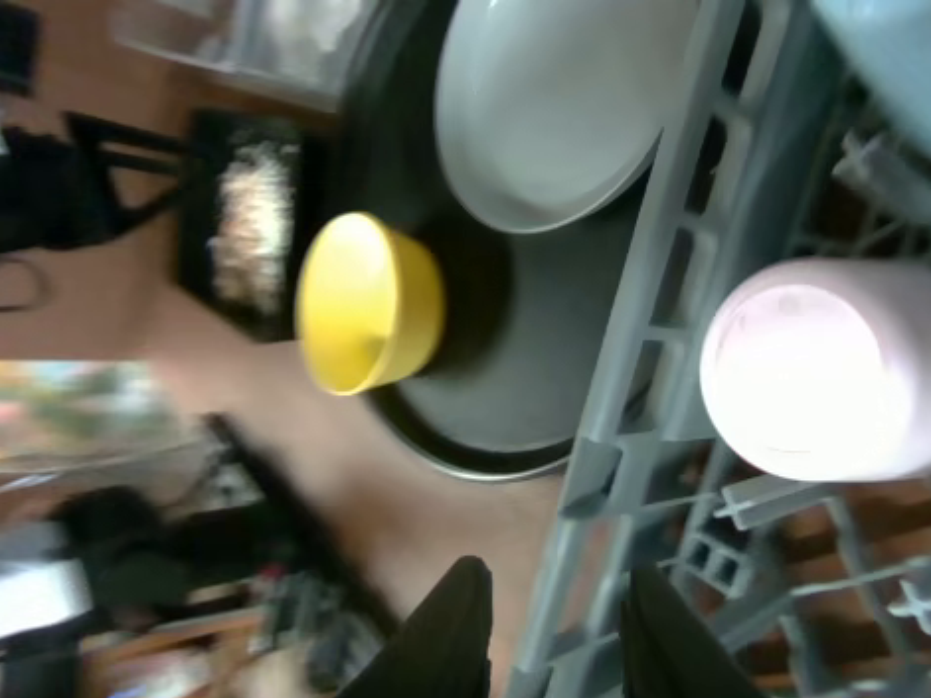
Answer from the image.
Please report the distance between the fingertips and the pink cup. (Unit: inches) 4.1 inches from the fingertips.
